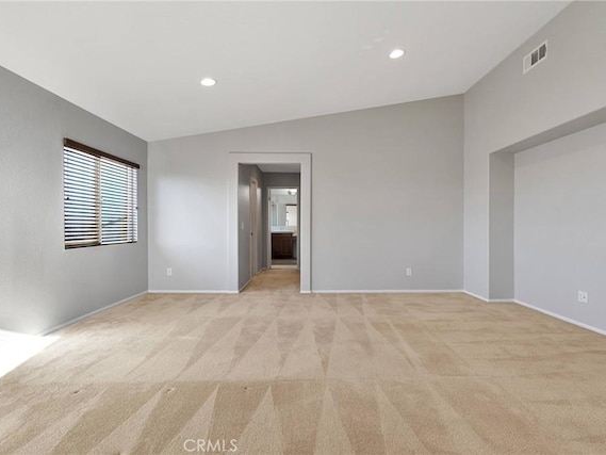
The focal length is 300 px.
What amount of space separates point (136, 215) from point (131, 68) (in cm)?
239

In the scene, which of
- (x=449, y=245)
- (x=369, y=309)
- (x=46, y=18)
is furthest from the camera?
(x=449, y=245)

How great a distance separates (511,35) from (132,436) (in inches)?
192

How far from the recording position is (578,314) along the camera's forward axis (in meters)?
3.22

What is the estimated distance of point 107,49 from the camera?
2.58 metres

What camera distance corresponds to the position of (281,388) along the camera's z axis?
6.69 ft

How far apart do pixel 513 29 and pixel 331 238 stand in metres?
3.41

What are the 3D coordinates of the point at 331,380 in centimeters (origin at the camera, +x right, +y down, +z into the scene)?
(21, 107, 212)

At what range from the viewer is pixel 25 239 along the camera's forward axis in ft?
9.48

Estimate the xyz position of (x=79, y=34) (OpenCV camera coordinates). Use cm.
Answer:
(-168, -145, 237)

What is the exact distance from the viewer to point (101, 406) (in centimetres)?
188

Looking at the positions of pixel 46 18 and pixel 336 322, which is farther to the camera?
pixel 336 322

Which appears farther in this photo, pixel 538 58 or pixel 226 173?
pixel 226 173

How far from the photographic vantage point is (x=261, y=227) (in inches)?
302

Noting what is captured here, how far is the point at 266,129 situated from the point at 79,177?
102 inches

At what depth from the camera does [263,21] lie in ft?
8.21

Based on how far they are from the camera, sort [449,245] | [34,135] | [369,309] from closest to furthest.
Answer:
1. [34,135]
2. [369,309]
3. [449,245]

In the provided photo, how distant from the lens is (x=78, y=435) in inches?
64.4

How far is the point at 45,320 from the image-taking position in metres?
3.13

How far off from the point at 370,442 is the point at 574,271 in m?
3.30

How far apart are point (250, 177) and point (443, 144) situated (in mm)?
3559

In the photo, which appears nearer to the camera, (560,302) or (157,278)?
(560,302)

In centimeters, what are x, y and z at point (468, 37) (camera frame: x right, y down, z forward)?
(180, -206, 322)
